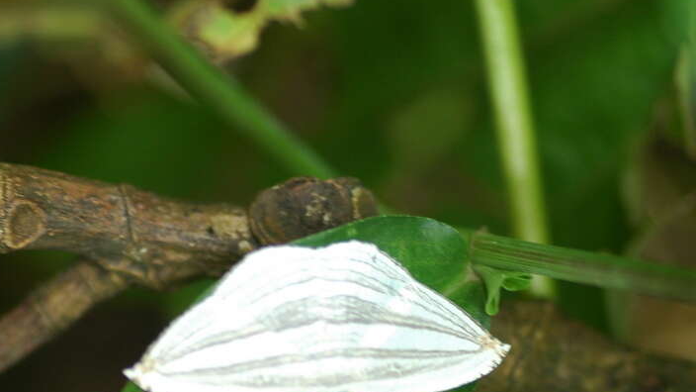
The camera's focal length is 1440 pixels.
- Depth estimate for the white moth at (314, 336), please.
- Close to 4.7 in.
